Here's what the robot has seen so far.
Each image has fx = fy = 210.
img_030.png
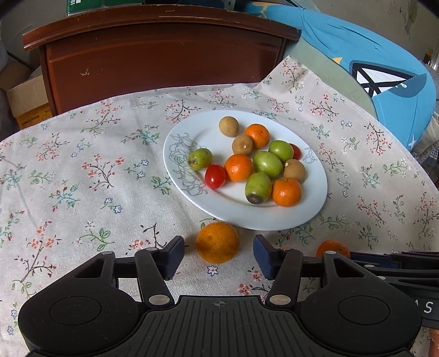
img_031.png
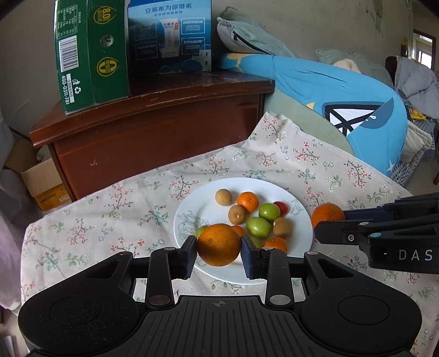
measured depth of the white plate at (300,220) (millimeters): 298
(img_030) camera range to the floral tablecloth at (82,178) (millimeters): 194
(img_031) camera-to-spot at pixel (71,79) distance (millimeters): 225
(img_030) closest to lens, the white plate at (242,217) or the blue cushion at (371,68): white plate
